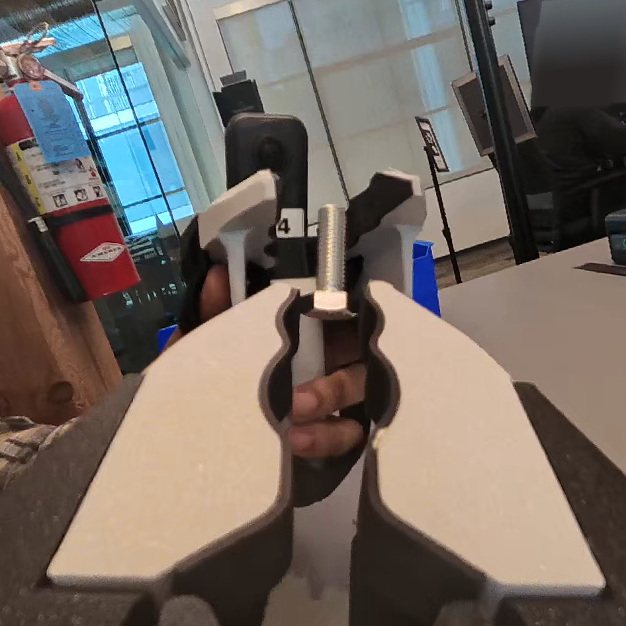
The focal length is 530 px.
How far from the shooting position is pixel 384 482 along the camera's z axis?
0.074m

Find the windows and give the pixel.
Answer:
[382,78]

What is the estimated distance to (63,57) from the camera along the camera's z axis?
14.076 feet

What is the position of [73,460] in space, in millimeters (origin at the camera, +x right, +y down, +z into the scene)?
(-34, 22, 78)

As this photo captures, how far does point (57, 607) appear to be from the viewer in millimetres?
60

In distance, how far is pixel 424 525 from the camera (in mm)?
68

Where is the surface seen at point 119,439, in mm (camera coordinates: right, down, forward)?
(-29, 20, 82)

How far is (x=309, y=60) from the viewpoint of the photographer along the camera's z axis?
5.077 metres

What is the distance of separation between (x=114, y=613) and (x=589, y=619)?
0.053m

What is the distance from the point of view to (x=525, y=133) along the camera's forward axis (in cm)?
196.9

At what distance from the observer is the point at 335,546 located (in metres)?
0.276

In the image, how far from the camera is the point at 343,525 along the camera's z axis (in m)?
0.291

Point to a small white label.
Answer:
(290,224)

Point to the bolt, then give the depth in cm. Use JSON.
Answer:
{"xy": [331, 250], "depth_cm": 14.5}
